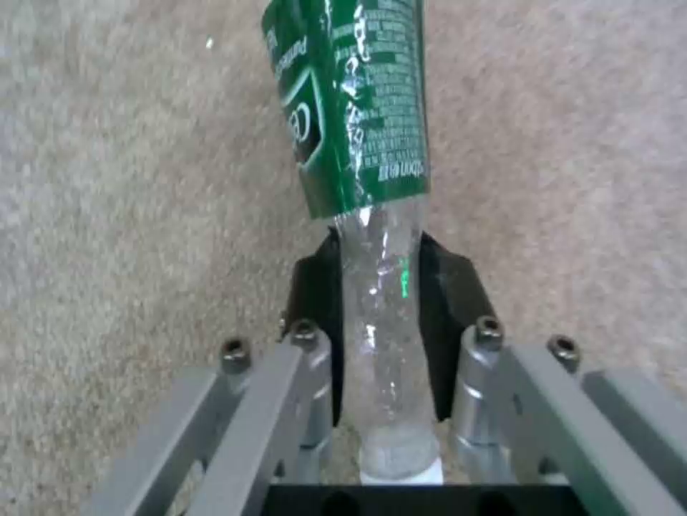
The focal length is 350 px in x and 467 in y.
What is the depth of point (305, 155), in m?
0.125
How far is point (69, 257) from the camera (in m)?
0.161
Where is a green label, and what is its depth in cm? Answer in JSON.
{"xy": [347, 56], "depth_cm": 11.1}
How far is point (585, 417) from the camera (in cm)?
6.1
